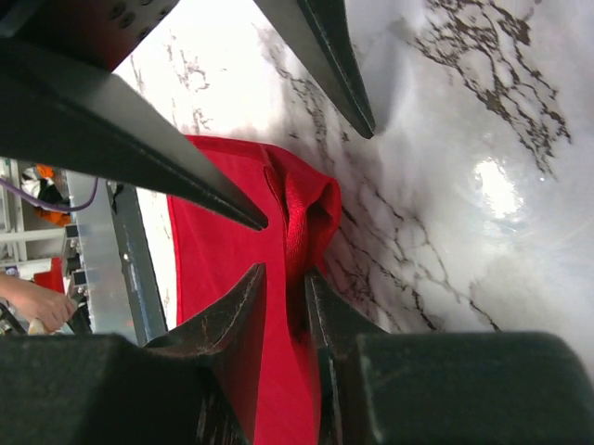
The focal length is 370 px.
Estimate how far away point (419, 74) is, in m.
0.125
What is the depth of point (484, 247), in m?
0.113
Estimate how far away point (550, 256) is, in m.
0.099
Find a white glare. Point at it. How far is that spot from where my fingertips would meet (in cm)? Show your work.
Where the fingertips would meet: pixel (284, 272), depth: about 14.9 cm
White glare: pixel (497, 185), depth: about 10.9 cm
Forward = object depth - fingertip depth = 10.9 - 14.9 = -4.0 cm
Right of the fingertips: about 6.5 cm
Down from the fingertips: about -3.1 cm
Straight-line distance = sqrt(forward^2 + right^2 + down^2) = sqrt((-4.0)^2 + 6.5^2 + (-3.1)^2) = 8.2 cm
